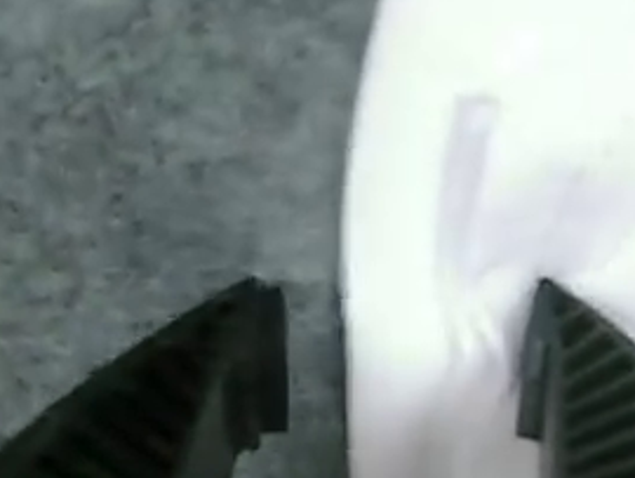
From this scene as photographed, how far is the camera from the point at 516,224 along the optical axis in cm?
11.3

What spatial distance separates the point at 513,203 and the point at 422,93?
1.6 centimetres

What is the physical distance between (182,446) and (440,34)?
0.047 metres

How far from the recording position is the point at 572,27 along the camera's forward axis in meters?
0.101

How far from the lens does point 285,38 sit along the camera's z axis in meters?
0.104

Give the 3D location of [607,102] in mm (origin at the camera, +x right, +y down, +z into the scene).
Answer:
(29, -14, 106)

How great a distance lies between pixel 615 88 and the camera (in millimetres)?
105

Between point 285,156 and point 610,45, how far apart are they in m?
0.035

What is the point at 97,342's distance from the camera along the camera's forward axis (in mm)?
128

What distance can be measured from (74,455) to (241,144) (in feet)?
0.114

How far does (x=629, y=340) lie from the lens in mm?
112

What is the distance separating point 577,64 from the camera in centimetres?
10.4

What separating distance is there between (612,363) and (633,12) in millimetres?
35

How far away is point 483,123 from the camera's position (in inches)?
4.26

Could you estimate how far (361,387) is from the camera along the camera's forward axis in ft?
0.413

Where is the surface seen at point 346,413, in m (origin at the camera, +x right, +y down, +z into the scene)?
(0.004, 0.021, 0.131)

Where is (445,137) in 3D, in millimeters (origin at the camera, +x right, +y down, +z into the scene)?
(13, -10, 109)
